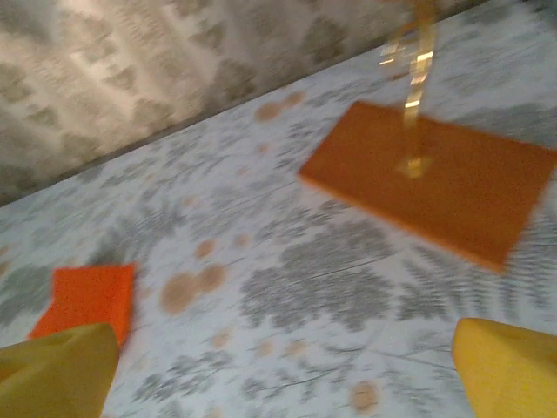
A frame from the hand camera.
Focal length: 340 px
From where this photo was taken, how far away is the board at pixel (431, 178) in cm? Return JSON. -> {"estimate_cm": 31.5}
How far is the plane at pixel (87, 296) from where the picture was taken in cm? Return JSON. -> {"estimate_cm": 37.9}
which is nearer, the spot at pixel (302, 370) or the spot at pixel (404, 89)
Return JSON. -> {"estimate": "spot at pixel (302, 370)"}
